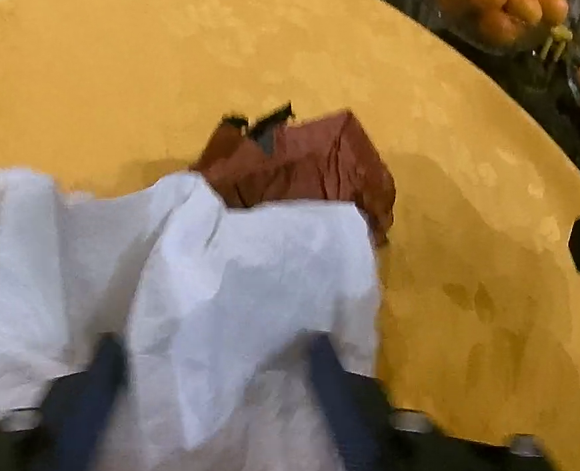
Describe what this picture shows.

A crumpled white sheet lies in front of a crinkled reddish-brown wrapper on a yellow surface, with blurry dark gripper parts along the bottom edge.

What's the range from the camera to the crumpled white paper sheet seen at 213,306, in cm?

10.1cm

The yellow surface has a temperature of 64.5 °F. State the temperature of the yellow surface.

64.5 °F

How far does the point seen at 480,266 lie from the point of view of this shot, in cm?

20.5cm

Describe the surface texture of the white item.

It is crumpled, with soft folds and creases.

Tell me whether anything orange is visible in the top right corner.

Yes, there is.

